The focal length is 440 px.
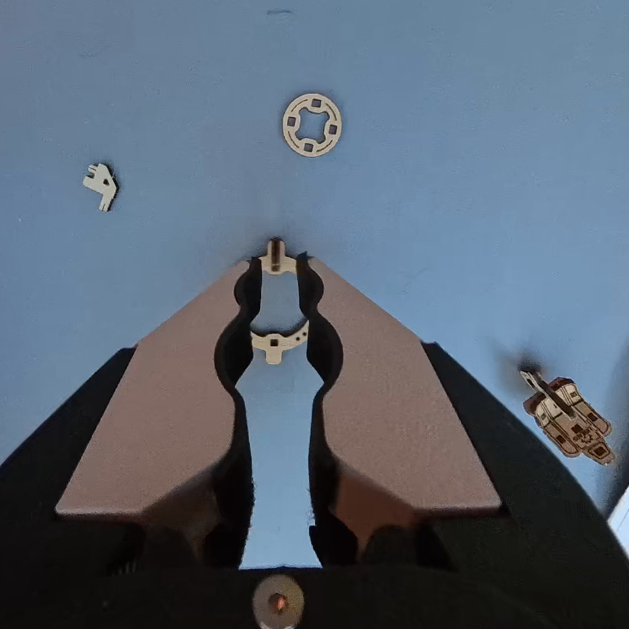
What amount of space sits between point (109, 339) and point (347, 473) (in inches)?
5.62

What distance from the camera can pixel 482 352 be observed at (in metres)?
0.198

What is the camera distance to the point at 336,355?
0.094m

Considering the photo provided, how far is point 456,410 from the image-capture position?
0.082 m

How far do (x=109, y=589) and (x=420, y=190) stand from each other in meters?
0.161

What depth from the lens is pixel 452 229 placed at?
0.590 feet

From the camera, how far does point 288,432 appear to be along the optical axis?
0.201 m

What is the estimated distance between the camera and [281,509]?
0.213 m

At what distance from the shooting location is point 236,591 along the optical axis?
0.052m

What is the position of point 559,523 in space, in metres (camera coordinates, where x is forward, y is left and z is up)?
(0.066, -0.034, -0.029)

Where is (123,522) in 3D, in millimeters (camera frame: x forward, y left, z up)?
(62, 27, -30)

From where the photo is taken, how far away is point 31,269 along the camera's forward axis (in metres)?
0.167

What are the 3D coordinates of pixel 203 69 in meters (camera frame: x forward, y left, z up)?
(0.152, 0.040, 0.088)

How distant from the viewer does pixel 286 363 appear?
0.191 meters
